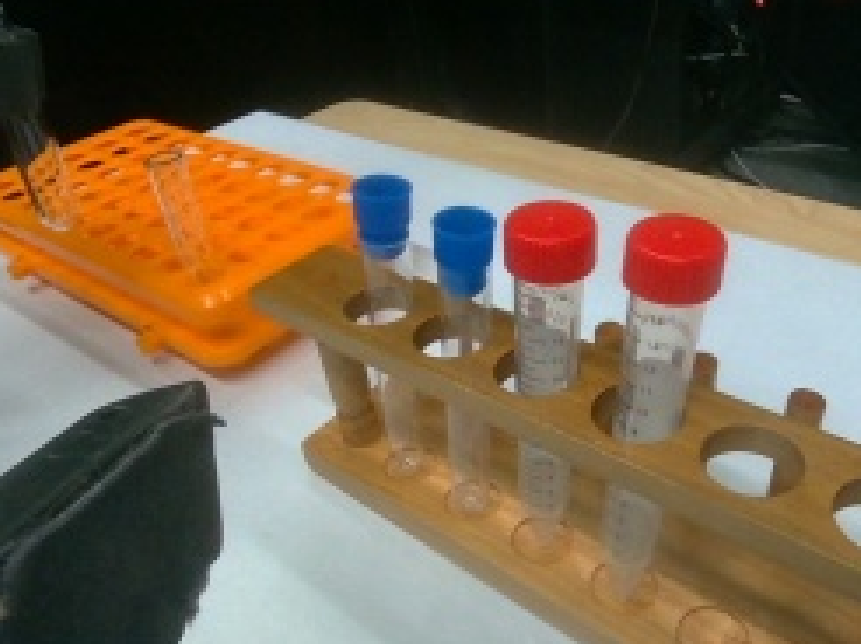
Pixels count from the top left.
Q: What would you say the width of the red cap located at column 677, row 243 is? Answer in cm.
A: 1.9 centimetres
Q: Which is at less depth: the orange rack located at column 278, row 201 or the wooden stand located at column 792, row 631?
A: the wooden stand
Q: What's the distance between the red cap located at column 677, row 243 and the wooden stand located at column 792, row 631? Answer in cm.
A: 12.3 centimetres
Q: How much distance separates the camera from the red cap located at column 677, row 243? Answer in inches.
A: 6.1 inches
